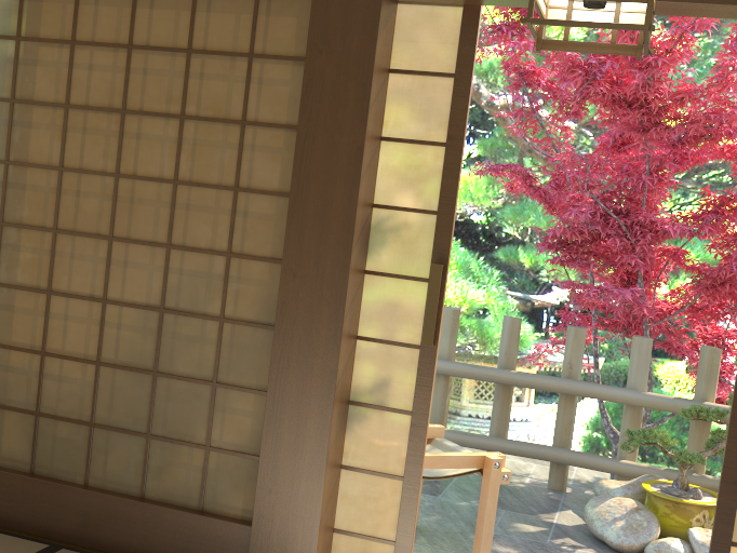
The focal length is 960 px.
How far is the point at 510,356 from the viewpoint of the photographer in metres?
6.03

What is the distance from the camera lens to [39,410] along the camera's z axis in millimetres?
3884

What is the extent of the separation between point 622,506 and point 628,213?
203cm

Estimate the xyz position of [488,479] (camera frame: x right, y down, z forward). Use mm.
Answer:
(537, 903, 4259)

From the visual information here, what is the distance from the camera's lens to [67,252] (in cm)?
383

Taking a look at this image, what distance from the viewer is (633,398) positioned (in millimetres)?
5724

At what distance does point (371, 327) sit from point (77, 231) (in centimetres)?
125

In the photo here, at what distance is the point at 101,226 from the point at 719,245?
4442 mm

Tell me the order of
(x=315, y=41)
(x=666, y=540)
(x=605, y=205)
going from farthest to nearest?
1. (x=605, y=205)
2. (x=666, y=540)
3. (x=315, y=41)

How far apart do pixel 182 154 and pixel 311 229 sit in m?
0.64

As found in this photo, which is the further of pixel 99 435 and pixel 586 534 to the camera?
pixel 586 534

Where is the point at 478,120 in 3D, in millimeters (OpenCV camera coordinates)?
(1074, -1528, 9426)

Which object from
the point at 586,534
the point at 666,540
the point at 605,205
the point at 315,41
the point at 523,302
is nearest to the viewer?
the point at 315,41

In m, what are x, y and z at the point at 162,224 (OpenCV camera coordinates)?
(-0.80, -0.20, 3.71)

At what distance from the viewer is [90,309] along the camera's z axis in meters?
3.81

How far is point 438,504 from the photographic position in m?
5.32

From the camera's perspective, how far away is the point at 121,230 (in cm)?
376

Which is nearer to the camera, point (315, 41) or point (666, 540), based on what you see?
point (315, 41)

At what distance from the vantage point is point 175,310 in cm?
370

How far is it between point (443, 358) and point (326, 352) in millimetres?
2801

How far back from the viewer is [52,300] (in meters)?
3.86

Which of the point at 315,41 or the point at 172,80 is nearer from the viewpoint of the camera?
the point at 315,41

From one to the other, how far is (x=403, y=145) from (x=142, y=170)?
1.03 meters
